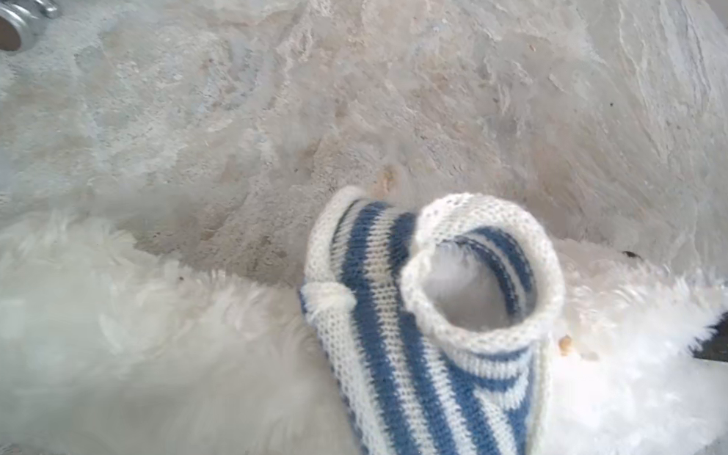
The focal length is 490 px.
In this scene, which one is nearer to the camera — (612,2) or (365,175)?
(365,175)

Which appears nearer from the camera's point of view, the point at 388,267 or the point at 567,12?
the point at 388,267

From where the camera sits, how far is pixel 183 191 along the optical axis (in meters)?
0.327

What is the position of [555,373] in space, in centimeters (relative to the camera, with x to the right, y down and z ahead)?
(6.9, 4.9, 16.9)

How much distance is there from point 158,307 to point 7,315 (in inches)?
1.79

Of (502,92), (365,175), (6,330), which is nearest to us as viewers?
(6,330)

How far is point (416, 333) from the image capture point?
0.482 ft

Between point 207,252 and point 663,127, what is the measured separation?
45.1cm

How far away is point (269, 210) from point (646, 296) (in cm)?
23.4

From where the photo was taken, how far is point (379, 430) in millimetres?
147

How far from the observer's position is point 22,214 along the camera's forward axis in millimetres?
300

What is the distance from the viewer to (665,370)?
0.596 feet

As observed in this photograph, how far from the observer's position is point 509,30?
47.2 cm

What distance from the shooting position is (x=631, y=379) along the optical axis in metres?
0.179

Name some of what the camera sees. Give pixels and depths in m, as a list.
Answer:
- blue-and-white striped shirt (430, 382): 0.146 m

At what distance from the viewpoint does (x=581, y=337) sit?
17.5 centimetres

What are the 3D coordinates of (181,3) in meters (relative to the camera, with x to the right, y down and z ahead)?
(-0.133, -0.157, 0.385)

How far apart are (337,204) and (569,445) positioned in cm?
11.8
